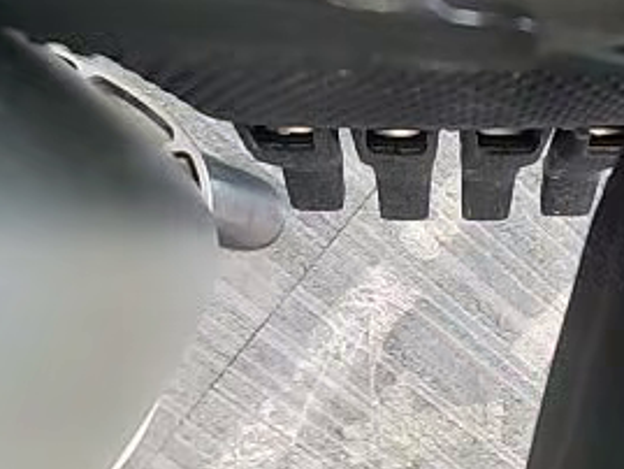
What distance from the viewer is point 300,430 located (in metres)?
0.63

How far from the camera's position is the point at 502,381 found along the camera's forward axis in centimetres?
62.6

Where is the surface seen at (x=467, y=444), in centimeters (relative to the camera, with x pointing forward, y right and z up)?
(63.3, 14.6, -20.0)

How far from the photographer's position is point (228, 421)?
626 millimetres

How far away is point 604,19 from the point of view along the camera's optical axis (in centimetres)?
5.2

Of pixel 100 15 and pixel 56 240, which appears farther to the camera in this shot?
pixel 56 240

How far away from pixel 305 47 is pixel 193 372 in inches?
22.81

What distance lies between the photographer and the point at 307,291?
61.2 cm

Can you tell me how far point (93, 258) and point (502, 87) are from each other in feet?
0.26

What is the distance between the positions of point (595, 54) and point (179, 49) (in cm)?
3.8

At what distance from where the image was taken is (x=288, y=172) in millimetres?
145

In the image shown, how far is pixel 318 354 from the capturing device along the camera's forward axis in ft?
2.03

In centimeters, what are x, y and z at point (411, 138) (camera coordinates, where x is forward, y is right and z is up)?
(11.9, 1.7, 1.6)

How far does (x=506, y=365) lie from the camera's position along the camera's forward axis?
623mm

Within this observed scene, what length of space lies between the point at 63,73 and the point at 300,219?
474 mm

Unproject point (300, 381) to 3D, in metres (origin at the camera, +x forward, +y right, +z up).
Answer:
(0.622, -0.010, -0.131)

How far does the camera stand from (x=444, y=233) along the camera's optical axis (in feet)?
1.98

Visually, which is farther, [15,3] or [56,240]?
[56,240]

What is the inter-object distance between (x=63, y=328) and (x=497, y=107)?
0.08m

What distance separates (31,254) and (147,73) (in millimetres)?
45
